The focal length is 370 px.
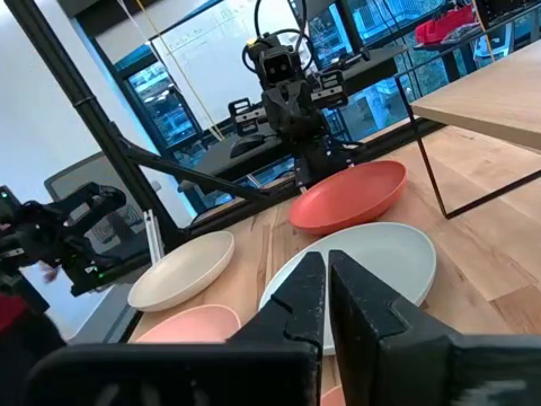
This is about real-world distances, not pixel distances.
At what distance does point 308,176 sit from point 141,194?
351 millimetres

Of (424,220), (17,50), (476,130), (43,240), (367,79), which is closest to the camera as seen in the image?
(476,130)

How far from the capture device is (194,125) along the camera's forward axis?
3.533 meters

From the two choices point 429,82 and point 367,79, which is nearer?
point 367,79

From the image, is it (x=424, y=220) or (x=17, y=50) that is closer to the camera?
(x=424, y=220)

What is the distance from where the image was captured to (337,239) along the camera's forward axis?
0.469 m

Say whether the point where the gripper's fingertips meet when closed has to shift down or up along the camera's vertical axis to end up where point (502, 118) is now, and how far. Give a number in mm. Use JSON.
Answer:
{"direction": "up", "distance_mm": 75}

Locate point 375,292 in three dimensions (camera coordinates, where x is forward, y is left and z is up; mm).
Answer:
(75, -22, -19)

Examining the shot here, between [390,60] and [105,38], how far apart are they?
320.3cm

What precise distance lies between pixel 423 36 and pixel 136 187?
2.685m

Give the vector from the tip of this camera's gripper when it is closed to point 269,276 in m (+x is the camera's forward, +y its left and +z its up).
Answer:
(0.405, 0.016, -0.084)

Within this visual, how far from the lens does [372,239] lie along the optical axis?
1.445ft

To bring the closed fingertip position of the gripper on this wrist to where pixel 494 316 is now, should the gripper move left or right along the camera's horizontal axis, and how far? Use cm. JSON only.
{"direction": "right", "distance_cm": 16.3}

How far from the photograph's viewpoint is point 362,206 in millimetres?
555

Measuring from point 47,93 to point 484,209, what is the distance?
292.3 cm

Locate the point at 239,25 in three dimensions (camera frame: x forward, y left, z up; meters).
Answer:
(3.177, 0.262, 1.537)

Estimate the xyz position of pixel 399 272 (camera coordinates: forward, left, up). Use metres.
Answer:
(0.376, -0.136, -0.073)

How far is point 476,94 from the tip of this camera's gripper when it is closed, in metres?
0.280

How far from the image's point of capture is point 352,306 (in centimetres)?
7.3

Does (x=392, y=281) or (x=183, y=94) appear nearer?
(x=392, y=281)

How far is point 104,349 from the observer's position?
0.036m

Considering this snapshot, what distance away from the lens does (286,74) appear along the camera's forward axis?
58.2 cm

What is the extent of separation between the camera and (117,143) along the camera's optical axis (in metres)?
0.745

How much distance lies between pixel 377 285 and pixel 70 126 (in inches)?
118.37

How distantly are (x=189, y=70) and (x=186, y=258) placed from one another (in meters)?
3.016

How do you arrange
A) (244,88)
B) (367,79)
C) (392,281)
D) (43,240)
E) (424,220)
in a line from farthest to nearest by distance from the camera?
(244,88) → (367,79) → (43,240) → (424,220) → (392,281)

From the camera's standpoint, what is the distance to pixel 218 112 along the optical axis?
3.459 m
